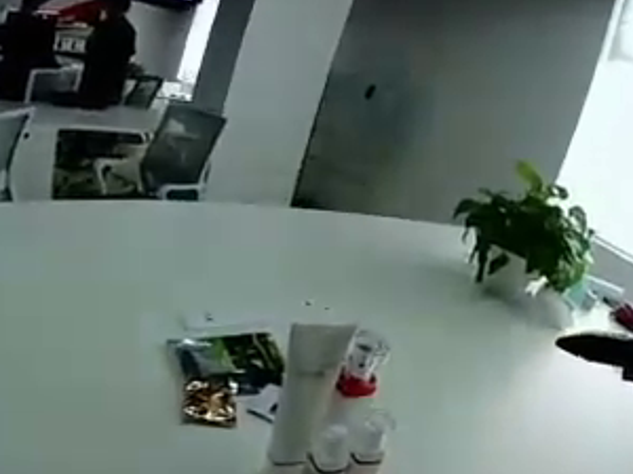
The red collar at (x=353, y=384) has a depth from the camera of 38.0cm.
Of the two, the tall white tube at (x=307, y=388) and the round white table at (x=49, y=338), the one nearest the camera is the tall white tube.
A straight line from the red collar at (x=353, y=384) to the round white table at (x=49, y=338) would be 41.3cm long.
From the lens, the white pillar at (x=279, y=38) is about 280.6cm away.
